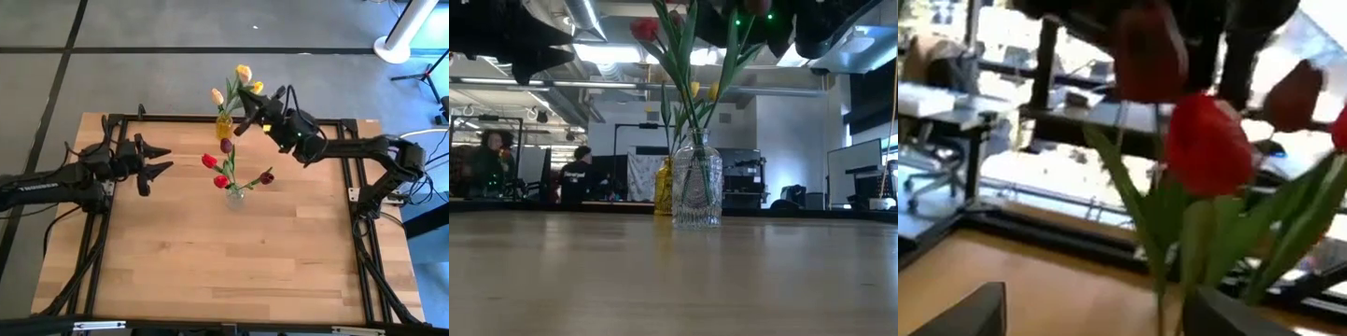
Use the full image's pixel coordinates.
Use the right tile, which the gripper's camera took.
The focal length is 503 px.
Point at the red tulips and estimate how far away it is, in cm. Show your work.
Position in the image: (1210, 144)
Endpoints: (1209, 95), (1209, 197)
Size in pixels = 197 - 95 = 102 px
Physical size ~ 3.9 cm
Depth = focal length * physical size / size in pixels = 503 * 3.9 / 102 = 19.2 cm
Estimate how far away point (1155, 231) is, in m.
0.277
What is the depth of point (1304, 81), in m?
0.314
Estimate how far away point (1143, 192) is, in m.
0.283
